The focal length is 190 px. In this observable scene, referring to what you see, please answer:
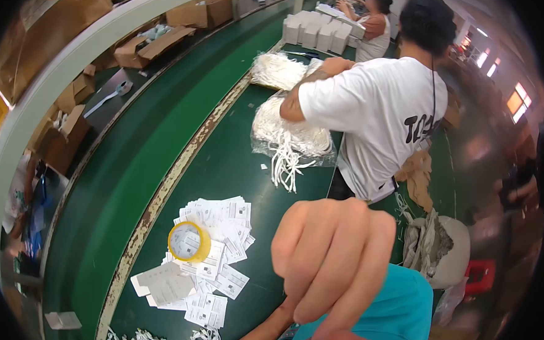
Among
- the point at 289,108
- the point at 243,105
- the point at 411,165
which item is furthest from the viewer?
the point at 411,165

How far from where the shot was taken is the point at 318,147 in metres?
0.56

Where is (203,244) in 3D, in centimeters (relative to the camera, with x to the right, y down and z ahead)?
(-14.6, 16.2, 37.2)

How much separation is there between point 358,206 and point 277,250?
0.205 ft

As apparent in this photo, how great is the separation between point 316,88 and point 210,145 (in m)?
0.34

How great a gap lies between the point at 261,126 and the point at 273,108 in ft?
0.25

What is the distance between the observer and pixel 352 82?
1.240ft

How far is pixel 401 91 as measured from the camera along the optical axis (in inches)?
13.85

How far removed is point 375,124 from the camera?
17.55 inches

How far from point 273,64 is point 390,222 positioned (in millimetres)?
669

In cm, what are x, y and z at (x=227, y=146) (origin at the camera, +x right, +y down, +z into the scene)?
(-13.4, -7.0, 55.5)

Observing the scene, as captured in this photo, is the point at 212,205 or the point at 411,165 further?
the point at 411,165

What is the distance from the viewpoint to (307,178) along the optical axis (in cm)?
53.4

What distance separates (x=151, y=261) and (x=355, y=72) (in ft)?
2.26

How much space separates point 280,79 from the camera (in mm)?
633

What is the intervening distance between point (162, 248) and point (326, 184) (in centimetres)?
49.0

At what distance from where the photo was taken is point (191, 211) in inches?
17.81

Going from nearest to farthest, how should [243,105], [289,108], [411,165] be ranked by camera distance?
[289,108], [243,105], [411,165]

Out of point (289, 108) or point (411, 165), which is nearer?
point (289, 108)

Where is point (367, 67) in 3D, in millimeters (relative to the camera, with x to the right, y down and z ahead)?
(227, -238, 356)

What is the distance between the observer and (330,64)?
0.52 m

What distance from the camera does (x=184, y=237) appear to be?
41.0 centimetres
